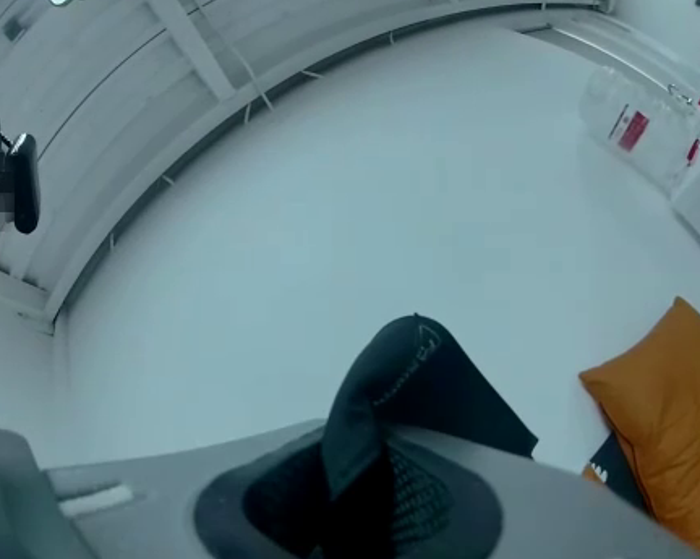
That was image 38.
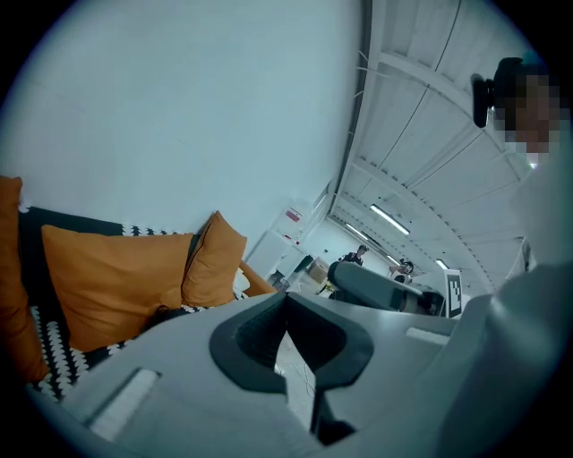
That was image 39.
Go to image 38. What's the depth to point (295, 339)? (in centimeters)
67.4 cm
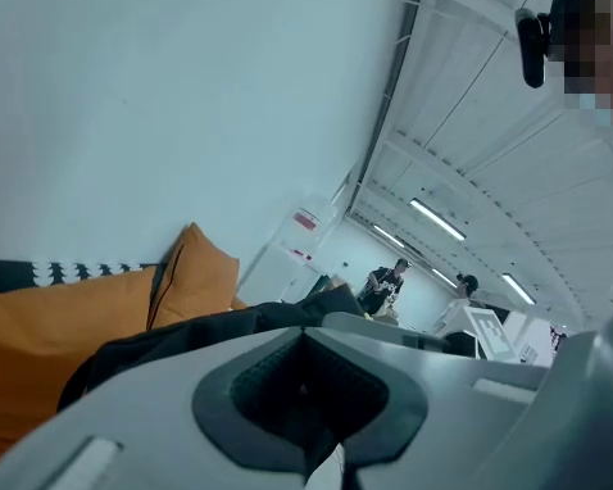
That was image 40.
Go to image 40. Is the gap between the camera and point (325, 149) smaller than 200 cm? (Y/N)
Y
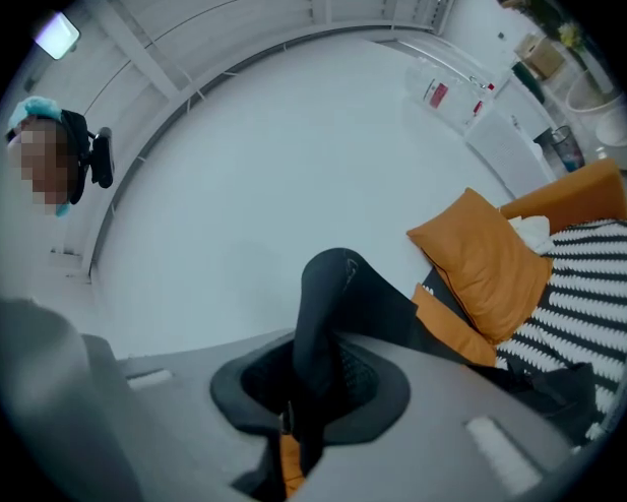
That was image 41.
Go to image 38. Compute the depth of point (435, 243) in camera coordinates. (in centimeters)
68.7 cm
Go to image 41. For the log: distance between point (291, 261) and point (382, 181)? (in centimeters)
53.4 cm
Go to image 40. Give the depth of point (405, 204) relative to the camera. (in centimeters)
402.8 cm
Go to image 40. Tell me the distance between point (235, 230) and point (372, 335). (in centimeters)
92.0 cm
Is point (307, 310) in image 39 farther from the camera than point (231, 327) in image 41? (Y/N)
N
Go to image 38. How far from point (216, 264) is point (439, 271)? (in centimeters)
80.6 cm
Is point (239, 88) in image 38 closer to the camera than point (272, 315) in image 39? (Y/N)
N
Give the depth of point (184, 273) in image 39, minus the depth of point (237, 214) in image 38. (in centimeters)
-38.6 cm
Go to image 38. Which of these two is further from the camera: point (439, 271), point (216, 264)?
Point (216, 264)
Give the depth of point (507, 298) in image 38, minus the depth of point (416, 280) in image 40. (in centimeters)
-476.9 cm
